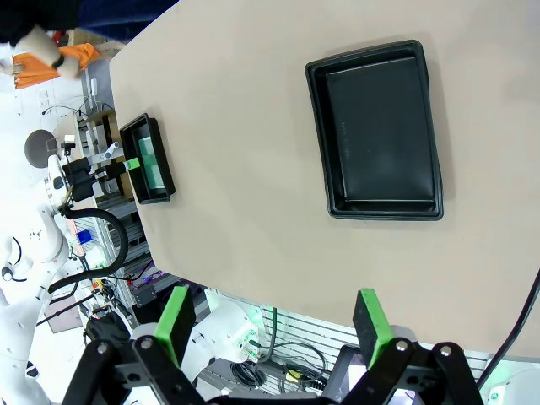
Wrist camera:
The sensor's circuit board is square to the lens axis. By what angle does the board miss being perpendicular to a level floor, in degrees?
48°
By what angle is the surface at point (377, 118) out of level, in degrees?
1°
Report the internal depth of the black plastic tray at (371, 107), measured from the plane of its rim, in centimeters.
3.0 centimetres
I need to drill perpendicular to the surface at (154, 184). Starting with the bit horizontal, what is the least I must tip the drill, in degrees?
87°
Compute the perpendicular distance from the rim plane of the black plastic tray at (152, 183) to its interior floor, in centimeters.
2.7 centimetres
